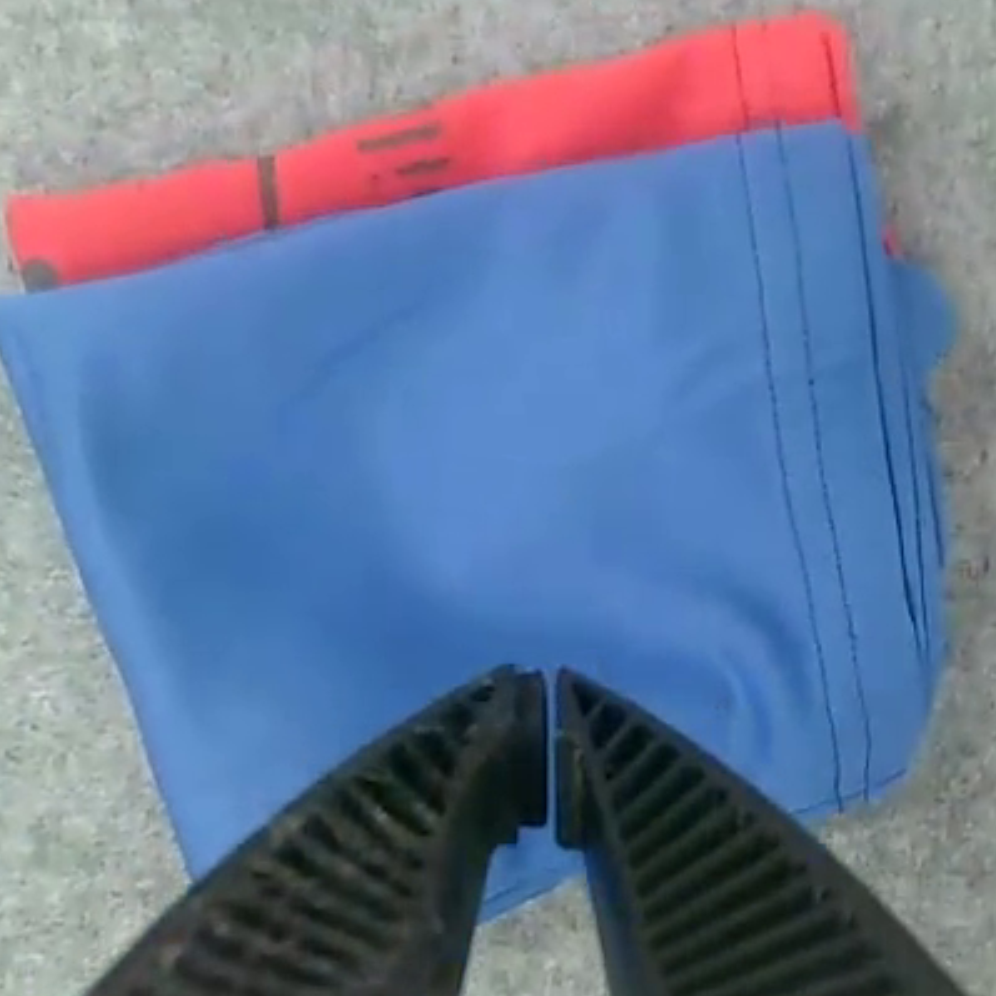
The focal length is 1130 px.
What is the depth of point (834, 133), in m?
0.204
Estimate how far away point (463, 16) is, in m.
0.241
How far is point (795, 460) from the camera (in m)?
0.212
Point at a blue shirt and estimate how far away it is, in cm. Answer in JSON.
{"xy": [500, 465], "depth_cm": 21.5}
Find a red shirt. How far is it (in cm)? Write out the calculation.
Location: (455, 128)
Opposite edges: (5, 232), (853, 66)
Span in pixels = √((853 − 5)² + (232 − 66)²) = 864 px
True span ≈ 17.0 cm
Depth = focal length × true span / span in pixels = 1130 × 17.0 / 864 = 22.2 cm
